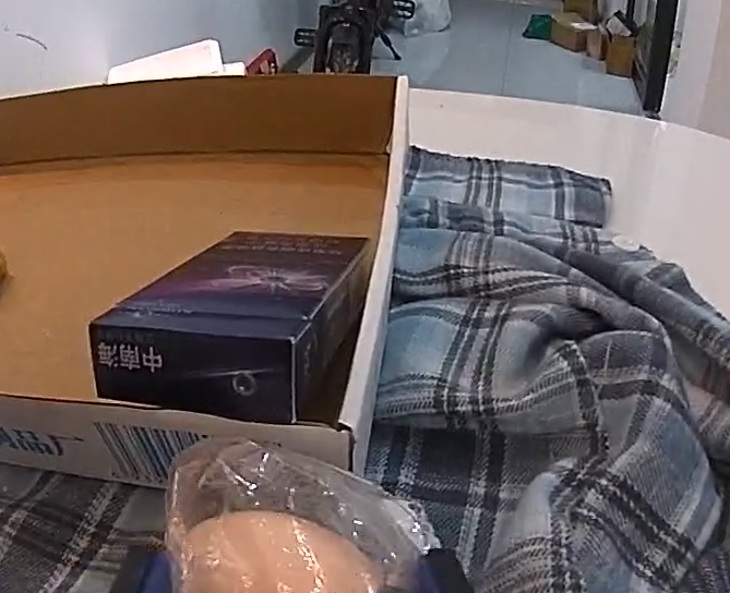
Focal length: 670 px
[request] I want to know how far the spot at pixel (x=646, y=35) is from the camera. Give it in mm.
[reply] Around 2268 millimetres.
[request] More than 5300 millimetres between the camera and the spot at pixel (x=455, y=29)?
[reply] No.
[request] Give the depth of the spot at pixel (x=519, y=68) relative to the camera. Give it in mm.
[reply] Around 2581 millimetres.
[request] Give the depth of the spot at pixel (x=587, y=129) relative to the camera. Give it in mm.
[reply] Around 380 millimetres.
[request] the depth at the spot at pixel (x=686, y=316)? Give it in mm.
[reply] Around 194 millimetres.
[request] camera to the spot at pixel (x=67, y=280) distance pls
Give it in mm.
[reply] Around 247 millimetres.
